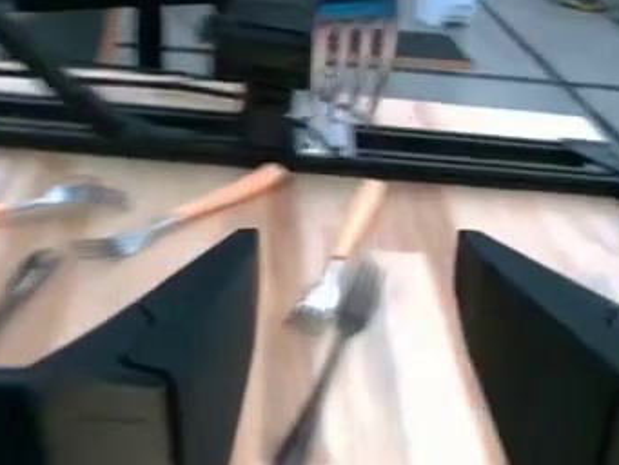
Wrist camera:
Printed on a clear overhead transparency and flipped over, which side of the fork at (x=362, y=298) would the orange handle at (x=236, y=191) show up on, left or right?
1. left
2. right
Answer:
2.
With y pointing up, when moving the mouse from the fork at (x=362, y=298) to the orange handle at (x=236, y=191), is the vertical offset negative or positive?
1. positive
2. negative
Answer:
1.
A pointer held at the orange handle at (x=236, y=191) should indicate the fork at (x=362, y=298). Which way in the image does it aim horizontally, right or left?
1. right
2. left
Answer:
1.
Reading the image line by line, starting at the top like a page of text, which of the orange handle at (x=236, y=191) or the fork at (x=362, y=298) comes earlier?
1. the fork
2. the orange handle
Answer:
2.
